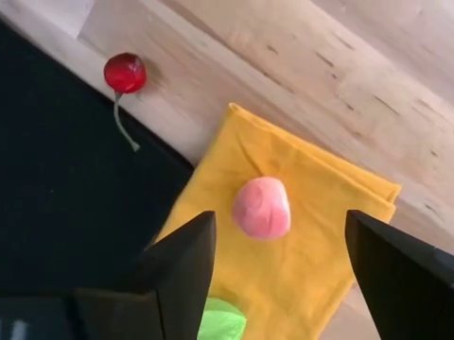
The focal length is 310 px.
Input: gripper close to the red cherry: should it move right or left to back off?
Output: Right.
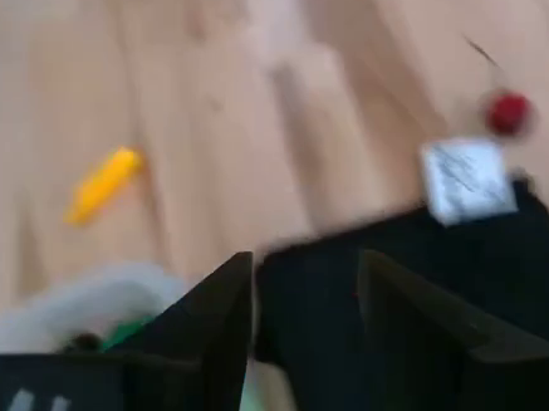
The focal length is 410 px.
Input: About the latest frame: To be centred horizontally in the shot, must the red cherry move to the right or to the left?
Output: Left.
